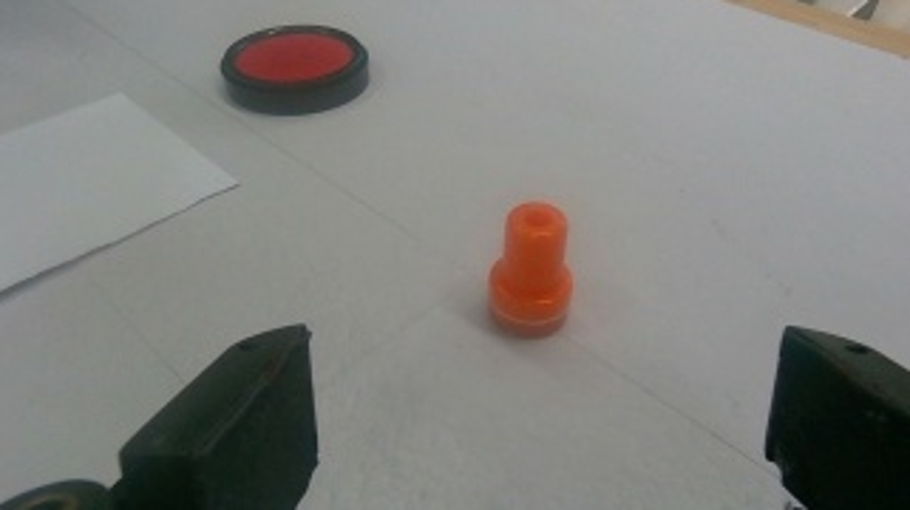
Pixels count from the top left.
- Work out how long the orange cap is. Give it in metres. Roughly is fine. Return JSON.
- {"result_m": 0.04}
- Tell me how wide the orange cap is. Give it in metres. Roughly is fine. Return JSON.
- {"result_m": 0.02}
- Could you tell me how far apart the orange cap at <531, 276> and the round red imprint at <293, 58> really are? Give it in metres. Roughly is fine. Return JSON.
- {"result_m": 0.19}
